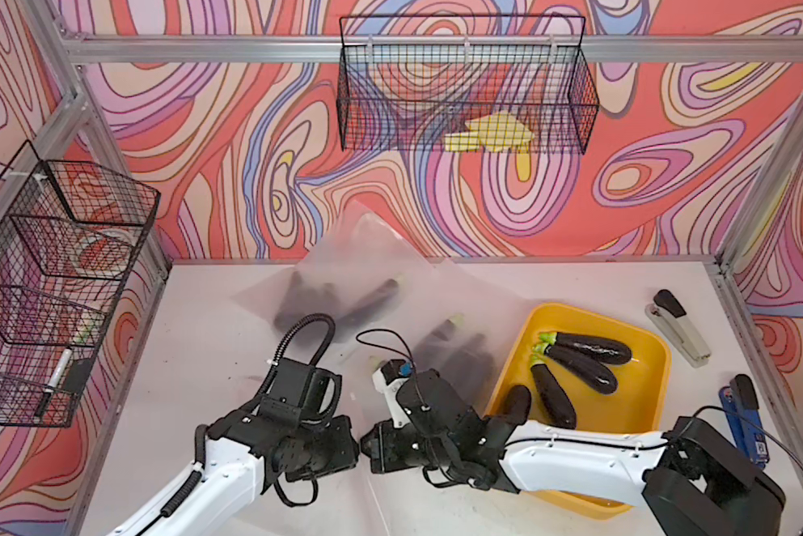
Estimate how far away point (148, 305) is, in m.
1.211
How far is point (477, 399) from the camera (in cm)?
102.1
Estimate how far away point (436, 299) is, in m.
1.154
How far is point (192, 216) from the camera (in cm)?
117.4
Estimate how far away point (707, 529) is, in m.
0.472
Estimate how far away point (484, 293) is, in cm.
118.0
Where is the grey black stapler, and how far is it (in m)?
(663, 312), 1.102 m
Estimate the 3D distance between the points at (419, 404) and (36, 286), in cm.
56.3
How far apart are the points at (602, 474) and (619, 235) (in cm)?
79.9
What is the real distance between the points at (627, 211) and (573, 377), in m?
0.381
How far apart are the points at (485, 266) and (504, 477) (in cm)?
66.6
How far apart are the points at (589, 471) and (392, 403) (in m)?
0.506
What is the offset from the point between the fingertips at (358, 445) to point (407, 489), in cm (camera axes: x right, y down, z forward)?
7.1, 8.0, 5.8
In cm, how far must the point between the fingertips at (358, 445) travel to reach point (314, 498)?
15.1
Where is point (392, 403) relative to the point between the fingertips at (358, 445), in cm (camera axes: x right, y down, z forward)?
4.3, -3.9, 15.5
